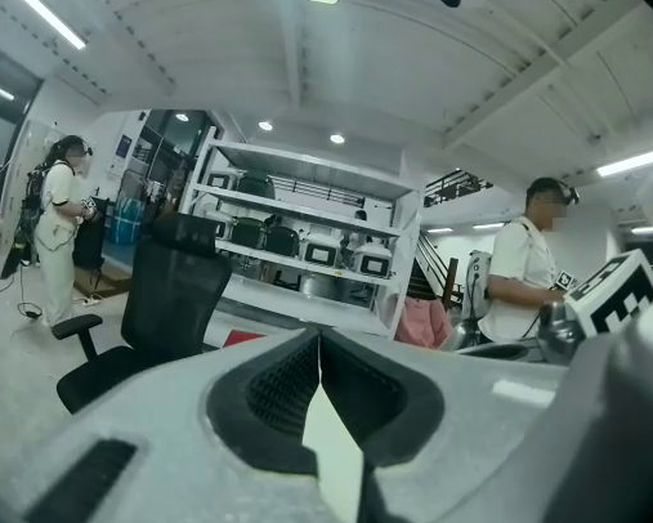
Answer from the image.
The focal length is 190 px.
distance from camera to pixel 188,258 in metres? Round it. Format: JSON -> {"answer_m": 0.8}
I want the depth gap: how far behind the black office chair at pixel 152,314 is pixel 220,162 in metres? Round it. Format: JSON -> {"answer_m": 4.8}
Need depth of pixel 397,253 from the camera. I need it in metres. Round it. Format: JSON -> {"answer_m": 1.9}
